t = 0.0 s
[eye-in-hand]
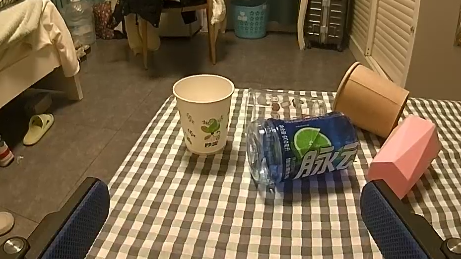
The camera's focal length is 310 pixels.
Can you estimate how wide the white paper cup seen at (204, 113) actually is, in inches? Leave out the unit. 2.4
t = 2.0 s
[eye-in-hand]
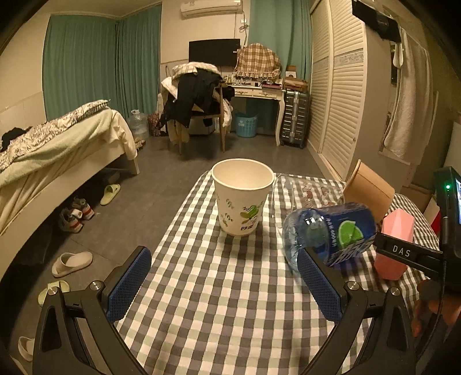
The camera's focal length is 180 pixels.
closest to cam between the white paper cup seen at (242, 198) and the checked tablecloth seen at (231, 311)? checked tablecloth
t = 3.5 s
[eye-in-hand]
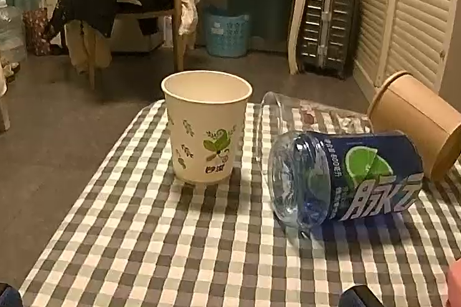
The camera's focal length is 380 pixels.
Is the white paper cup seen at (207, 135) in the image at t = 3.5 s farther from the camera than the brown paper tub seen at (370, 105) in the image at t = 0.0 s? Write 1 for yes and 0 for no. 0
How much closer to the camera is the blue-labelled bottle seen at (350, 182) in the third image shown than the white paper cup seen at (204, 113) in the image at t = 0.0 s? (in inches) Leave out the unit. 3.7
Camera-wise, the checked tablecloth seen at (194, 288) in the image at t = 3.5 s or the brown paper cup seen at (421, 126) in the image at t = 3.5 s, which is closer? checked tablecloth
